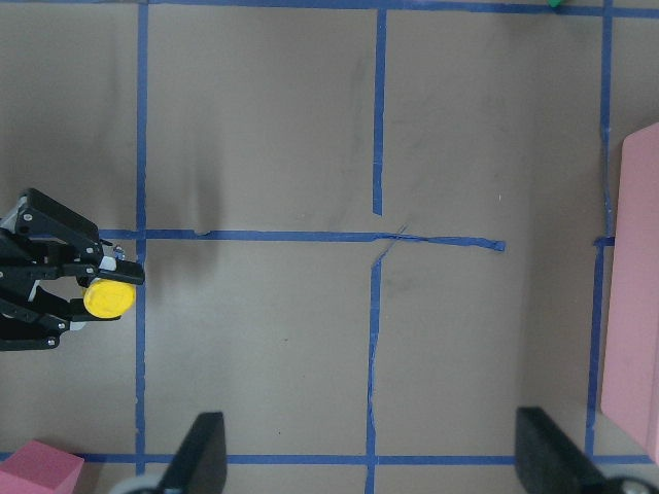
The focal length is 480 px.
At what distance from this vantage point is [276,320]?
491 mm

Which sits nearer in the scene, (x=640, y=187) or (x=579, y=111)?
(x=640, y=187)

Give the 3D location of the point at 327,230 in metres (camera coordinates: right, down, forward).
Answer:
(-0.003, -0.019, 0.488)

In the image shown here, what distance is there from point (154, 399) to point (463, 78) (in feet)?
1.494

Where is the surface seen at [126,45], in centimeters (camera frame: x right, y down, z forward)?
(-20.4, -20.2, 47.4)

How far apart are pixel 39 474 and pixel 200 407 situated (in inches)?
6.19

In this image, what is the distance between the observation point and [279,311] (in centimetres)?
49.0

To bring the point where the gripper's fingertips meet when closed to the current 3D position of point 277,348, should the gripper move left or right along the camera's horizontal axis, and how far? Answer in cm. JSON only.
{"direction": "left", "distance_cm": 6.7}

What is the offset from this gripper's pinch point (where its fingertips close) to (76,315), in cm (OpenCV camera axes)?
(-21.7, -0.4, 22.4)

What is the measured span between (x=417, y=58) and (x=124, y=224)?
341 mm

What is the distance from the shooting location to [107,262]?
1.222ft

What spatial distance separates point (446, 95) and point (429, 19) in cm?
7.8

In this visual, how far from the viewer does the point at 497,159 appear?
1.608ft

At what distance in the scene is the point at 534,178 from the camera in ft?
1.614

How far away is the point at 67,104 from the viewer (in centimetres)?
47.5

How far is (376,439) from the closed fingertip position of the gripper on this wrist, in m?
0.369

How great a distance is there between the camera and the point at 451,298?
49.5 centimetres

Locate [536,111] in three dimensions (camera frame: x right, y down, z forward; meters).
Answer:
(0.211, -0.140, 0.489)

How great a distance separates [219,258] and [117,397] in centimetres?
17.8

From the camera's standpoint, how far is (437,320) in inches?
19.51

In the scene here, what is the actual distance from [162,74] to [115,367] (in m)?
0.301

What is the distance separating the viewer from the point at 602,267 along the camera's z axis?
49.8 centimetres

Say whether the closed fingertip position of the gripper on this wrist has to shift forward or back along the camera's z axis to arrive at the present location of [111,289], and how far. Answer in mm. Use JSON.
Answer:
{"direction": "forward", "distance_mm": 225}
